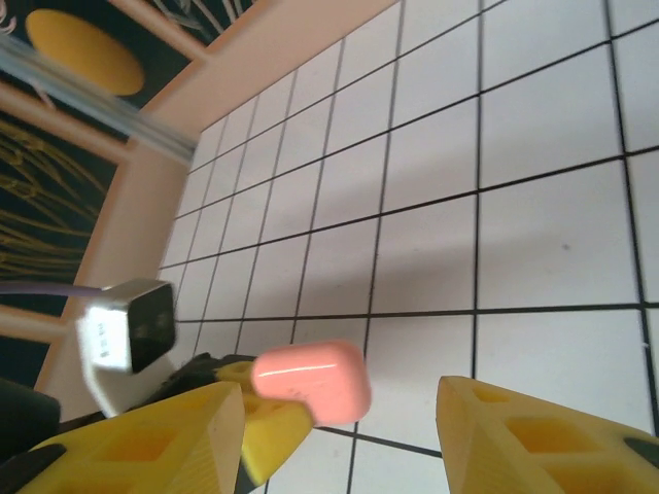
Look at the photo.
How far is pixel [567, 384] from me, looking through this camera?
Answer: Approx. 0.241 meters.
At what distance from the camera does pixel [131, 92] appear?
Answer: Approx. 0.752 meters.
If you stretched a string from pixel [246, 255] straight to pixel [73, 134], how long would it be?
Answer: Approx. 0.468 meters.
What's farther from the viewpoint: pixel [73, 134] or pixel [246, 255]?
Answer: Pixel [73, 134].
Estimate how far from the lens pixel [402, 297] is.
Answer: Approx. 0.347 meters.
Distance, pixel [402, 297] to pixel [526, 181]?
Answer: Approx. 0.133 meters.
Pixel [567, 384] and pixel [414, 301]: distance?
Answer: Approx. 0.127 meters.
